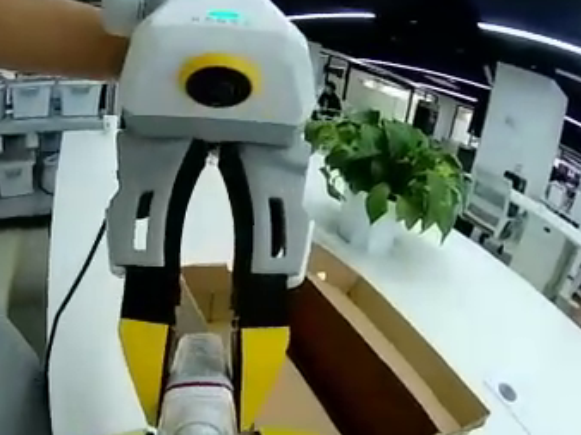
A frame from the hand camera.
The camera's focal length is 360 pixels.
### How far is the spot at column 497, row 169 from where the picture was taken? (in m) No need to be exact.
4.89 metres

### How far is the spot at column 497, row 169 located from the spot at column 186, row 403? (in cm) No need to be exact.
585 centimetres

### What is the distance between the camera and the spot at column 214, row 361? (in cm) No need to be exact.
14 centimetres

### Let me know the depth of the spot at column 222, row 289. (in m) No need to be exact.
0.43 metres

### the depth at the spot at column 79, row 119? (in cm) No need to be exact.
189 centimetres

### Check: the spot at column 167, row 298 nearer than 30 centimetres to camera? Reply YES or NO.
YES

